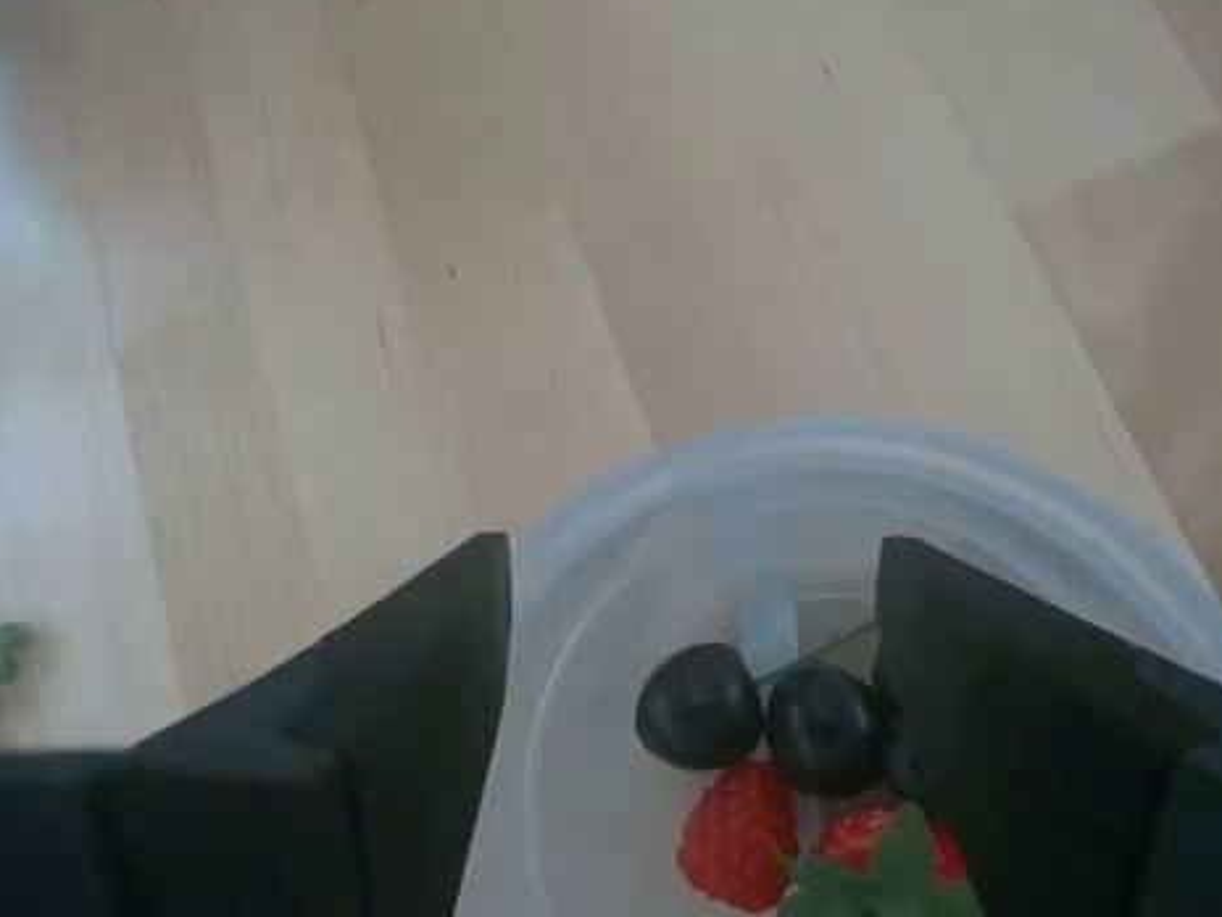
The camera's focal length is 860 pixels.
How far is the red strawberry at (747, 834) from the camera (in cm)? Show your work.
Real size ≈ 2.0 cm
Endpoints: (696, 809), (792, 857)
Size in pixels = √((792 - 696)² + (857 - 809)²) = 107 px
Depth = focal length · real size / size in pixels = 860 · 2.0 / 107 = 16.1 cm
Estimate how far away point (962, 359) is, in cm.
18.5
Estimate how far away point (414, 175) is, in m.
0.23
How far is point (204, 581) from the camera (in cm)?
22.6
